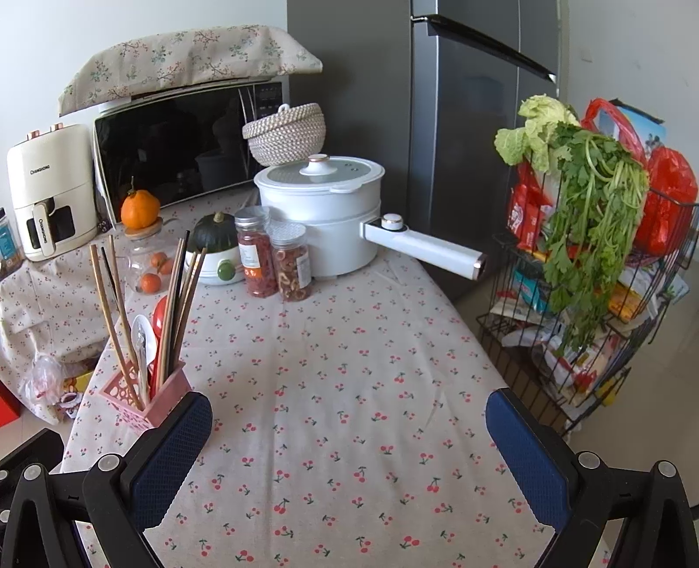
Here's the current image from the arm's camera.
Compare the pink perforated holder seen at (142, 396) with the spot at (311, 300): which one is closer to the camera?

That would be the pink perforated holder seen at (142, 396).

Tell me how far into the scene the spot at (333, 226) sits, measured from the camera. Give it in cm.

Close to 52.6 cm.

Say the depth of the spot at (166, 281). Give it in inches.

Looks like 23.2 in.

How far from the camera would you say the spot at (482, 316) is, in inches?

Roughly 25.5 in from the viewpoint.

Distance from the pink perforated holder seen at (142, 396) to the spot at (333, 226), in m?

approx 0.385 m

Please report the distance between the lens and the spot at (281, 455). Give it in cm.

About 31.3 cm.

